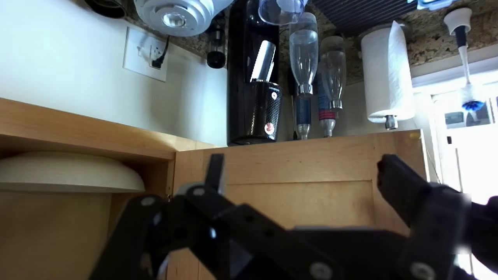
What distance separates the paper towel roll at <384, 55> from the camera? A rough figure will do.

~91 centimetres

